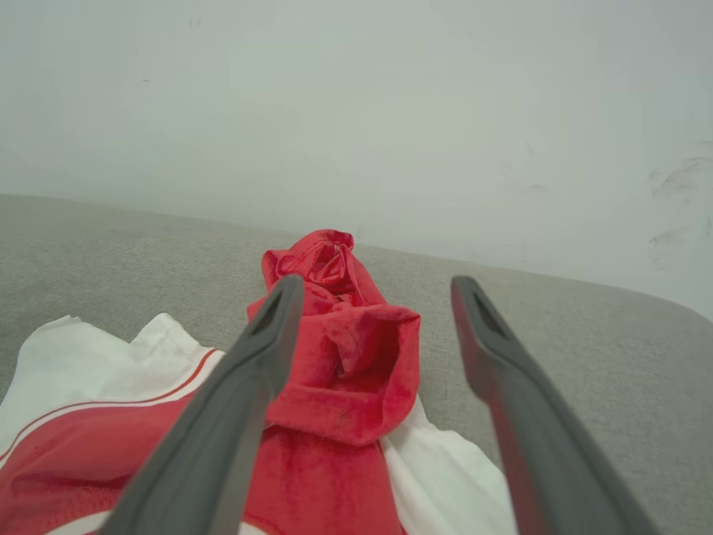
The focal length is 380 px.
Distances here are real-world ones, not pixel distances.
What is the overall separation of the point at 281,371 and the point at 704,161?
67.5cm

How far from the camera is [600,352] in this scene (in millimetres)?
325

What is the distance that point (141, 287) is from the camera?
361 millimetres

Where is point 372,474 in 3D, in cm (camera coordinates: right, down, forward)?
(0.8, 10.9, 19.6)

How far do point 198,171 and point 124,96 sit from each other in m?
0.174

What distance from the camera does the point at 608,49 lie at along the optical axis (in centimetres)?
46.4

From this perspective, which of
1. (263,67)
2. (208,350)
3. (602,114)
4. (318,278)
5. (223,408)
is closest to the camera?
(223,408)

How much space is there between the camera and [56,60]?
2.147 feet

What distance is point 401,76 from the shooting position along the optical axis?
54.0 cm

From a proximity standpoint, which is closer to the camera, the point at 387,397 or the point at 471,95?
the point at 387,397

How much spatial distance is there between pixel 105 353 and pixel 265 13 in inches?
20.46

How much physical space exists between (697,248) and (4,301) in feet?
2.854

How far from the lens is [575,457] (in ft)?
0.193

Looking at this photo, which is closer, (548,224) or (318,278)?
(318,278)

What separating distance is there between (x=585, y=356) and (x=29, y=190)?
1056 millimetres

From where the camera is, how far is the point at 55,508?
0.570ft

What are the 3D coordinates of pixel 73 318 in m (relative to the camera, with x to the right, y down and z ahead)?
(-0.237, 0.042, 0.317)

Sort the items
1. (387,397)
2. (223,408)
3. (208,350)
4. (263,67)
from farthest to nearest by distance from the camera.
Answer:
(263,67) → (208,350) → (387,397) → (223,408)

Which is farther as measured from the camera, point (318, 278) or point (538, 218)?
point (538, 218)

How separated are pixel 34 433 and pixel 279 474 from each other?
134 millimetres

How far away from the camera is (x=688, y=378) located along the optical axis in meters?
0.306

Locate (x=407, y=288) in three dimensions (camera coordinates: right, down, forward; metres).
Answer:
(0.054, 0.022, 0.391)

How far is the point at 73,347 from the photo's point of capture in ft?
0.865
